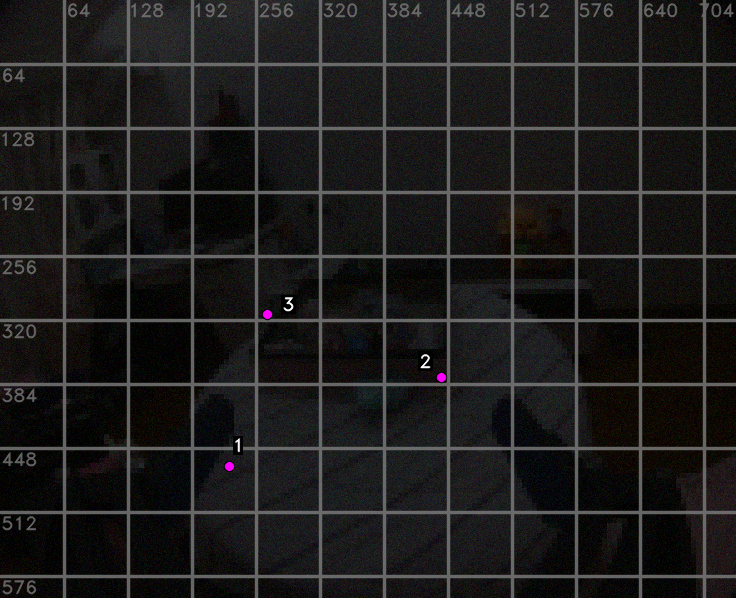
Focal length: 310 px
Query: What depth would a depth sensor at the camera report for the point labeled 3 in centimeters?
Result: Maybe 147 centimeters.
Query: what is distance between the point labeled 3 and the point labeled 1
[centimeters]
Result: 121 centimeters or so.
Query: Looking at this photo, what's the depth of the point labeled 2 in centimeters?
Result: 37 centimeters.
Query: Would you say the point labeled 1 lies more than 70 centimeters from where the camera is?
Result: no
